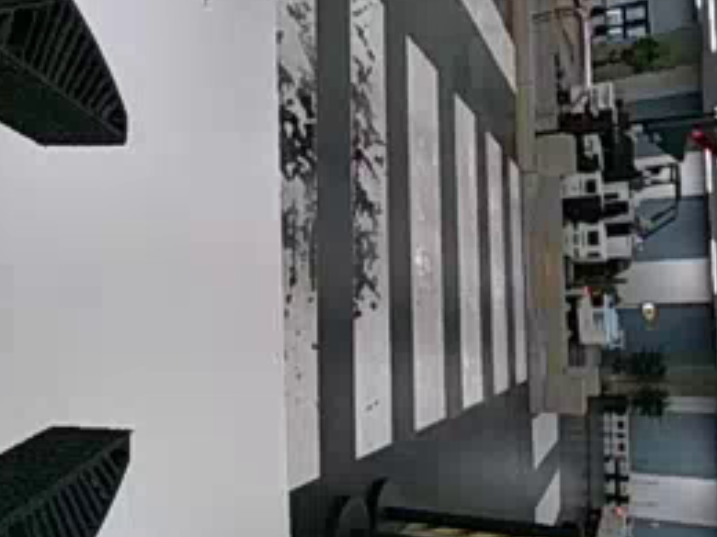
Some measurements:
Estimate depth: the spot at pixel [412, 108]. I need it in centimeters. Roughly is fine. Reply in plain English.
The camera is separated from the spot at pixel [412, 108] by 349 centimetres.
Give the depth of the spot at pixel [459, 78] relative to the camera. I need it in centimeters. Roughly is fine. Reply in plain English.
The depth at the spot at pixel [459, 78] is 445 centimetres.
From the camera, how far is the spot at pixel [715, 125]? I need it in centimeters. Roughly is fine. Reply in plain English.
The distance between the lens and the spot at pixel [715, 125] is 578 centimetres.
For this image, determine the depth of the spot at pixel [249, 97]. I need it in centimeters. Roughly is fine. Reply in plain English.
The range from the camera to the spot at pixel [249, 97] is 71 centimetres.
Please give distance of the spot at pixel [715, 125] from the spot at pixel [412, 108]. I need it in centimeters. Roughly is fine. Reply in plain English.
The direct distance between the spot at pixel [715, 125] and the spot at pixel [412, 108] works out to 387 centimetres.
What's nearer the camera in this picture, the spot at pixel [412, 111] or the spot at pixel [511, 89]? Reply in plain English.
Comparing the spot at pixel [412, 111] with the spot at pixel [511, 89], the nearer to the camera is the spot at pixel [412, 111].
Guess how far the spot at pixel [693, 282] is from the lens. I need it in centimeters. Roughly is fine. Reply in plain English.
Measured from the camera, the spot at pixel [693, 282] is 1310 centimetres away.
